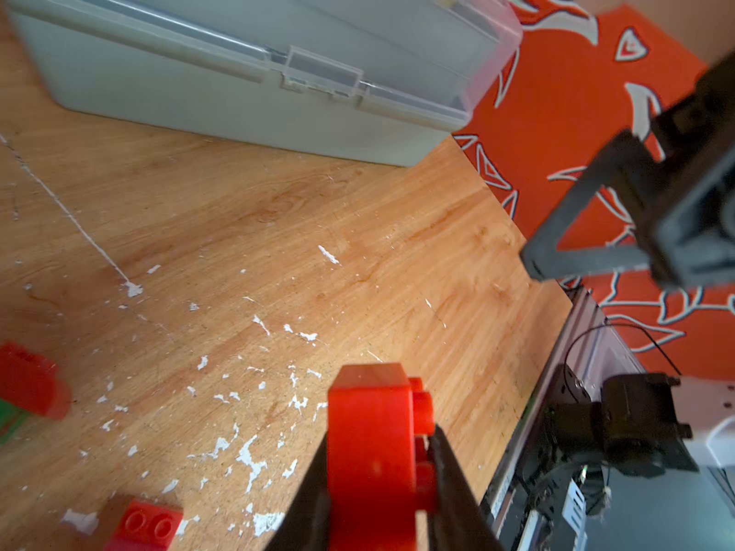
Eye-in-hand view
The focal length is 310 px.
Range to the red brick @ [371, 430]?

The red brick @ [371, 430] sits about 7.3 centimeters away.

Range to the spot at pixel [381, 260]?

The spot at pixel [381, 260] sits about 38.2 centimeters away.

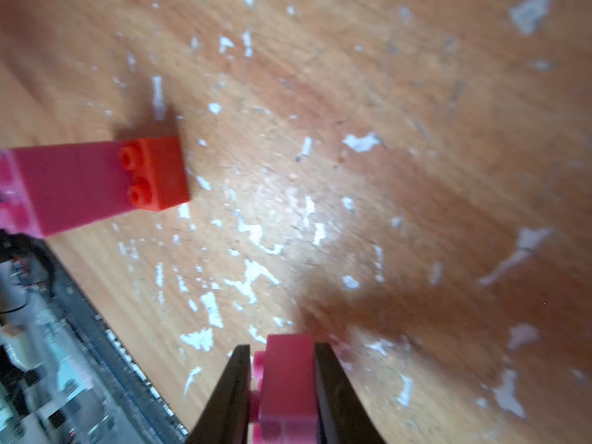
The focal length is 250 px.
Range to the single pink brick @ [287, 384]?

The single pink brick @ [287, 384] sits about 8.2 centimeters away.

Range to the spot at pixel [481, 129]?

The spot at pixel [481, 129] sits about 7.0 centimeters away.

